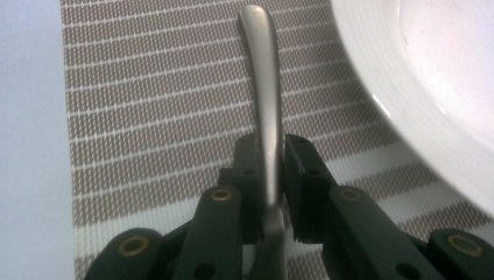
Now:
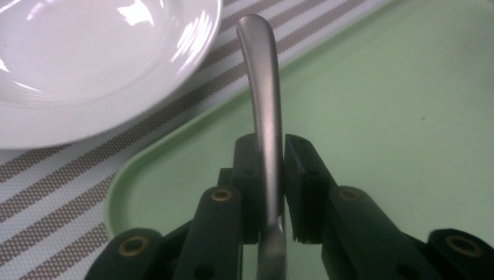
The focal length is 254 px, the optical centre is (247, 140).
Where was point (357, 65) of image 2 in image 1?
out of view
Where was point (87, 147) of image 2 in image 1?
out of view
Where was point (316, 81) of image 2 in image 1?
out of view
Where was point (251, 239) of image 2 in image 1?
on the gripper
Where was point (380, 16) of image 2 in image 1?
out of view
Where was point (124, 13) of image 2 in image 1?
out of view
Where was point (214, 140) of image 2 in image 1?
out of view
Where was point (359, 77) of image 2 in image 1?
out of view
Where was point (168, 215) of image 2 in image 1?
out of view
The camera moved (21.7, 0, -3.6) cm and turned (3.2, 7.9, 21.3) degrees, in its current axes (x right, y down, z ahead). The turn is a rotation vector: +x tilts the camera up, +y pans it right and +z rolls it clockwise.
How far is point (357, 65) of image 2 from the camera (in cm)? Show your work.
Match in image 1: out of view, so can't triangulate
Depth ≈ 19.9 cm
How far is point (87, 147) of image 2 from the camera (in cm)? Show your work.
Match in image 1: out of view, so can't triangulate
Depth ≈ 16.1 cm
